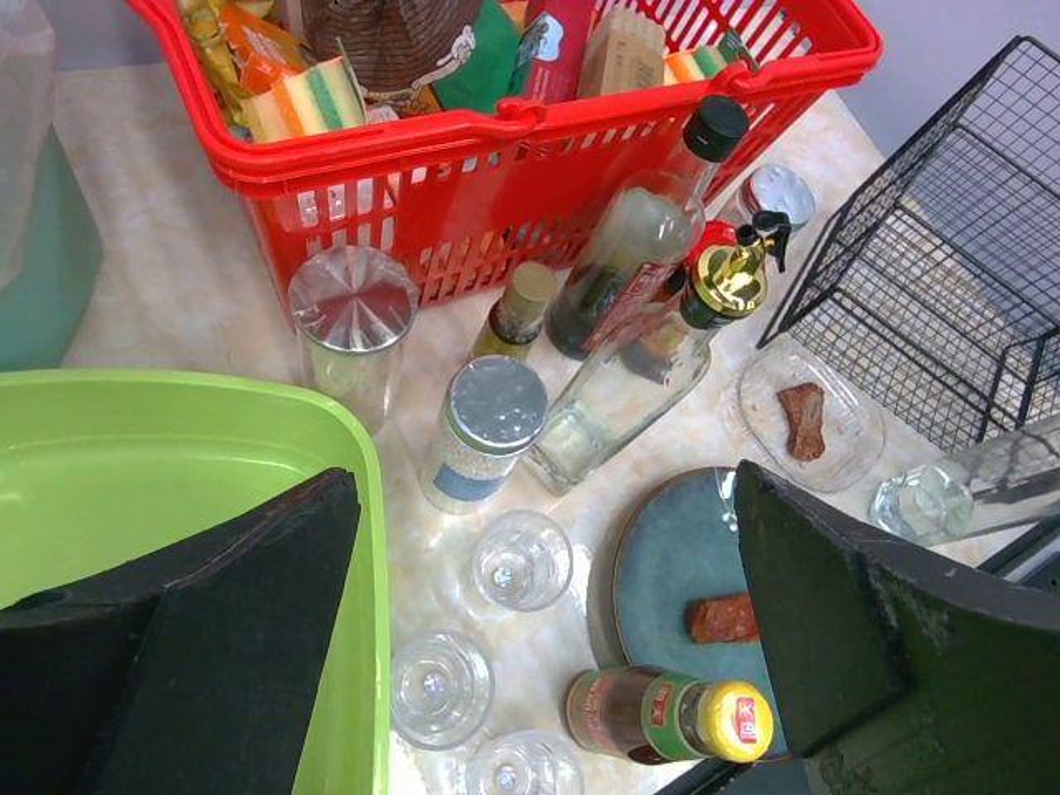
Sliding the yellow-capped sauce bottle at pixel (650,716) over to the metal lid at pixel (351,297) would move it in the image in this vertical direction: up.
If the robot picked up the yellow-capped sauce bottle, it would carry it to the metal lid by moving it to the left in the frame.
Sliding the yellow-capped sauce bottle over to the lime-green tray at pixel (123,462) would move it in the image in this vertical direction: up.
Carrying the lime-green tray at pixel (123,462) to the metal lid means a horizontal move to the right in the frame.
